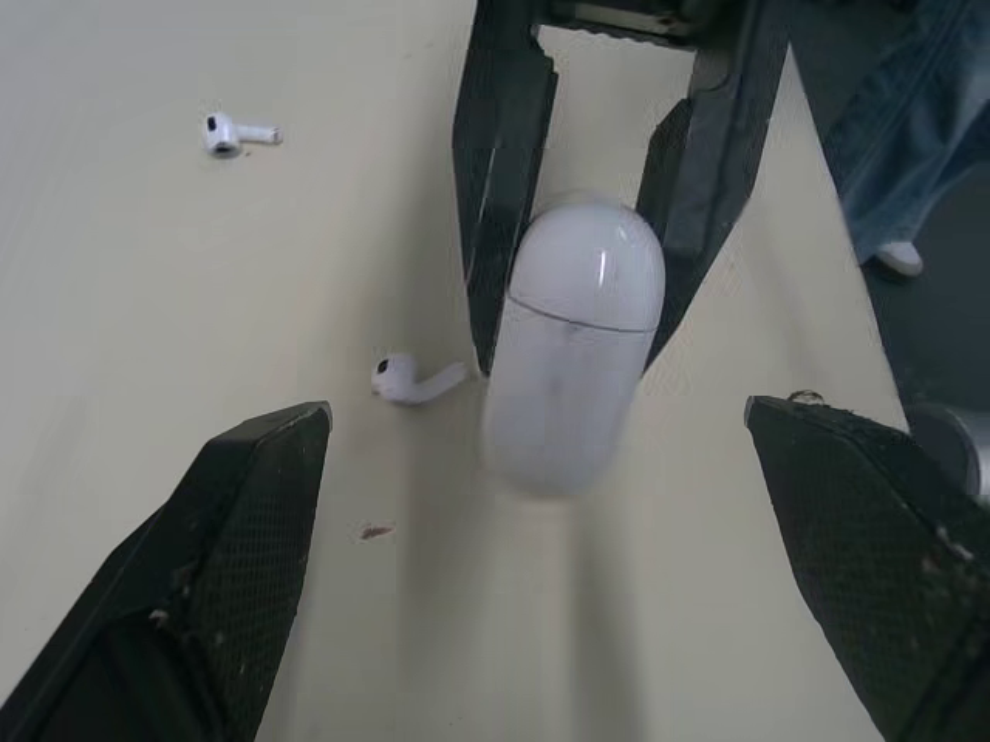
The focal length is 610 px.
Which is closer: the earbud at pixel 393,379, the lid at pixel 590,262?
The lid
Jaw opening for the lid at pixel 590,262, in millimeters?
20 millimeters
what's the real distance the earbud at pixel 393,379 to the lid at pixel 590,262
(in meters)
0.132 meters
